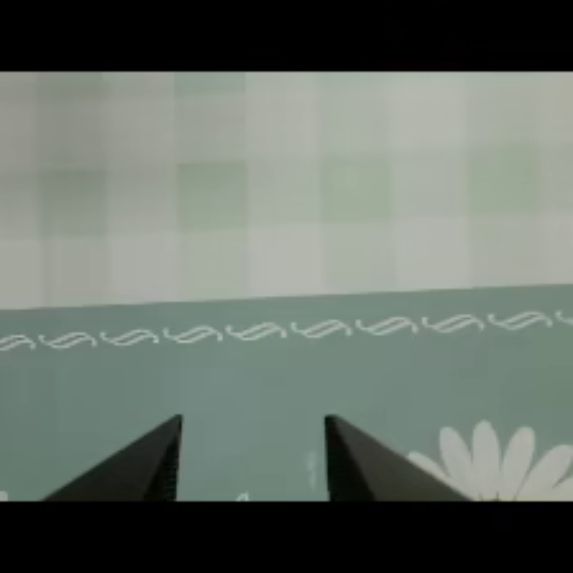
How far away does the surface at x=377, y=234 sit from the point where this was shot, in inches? 13.0
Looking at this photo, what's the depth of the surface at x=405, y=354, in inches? 12.8
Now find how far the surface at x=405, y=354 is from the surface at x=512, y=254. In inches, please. 3.2
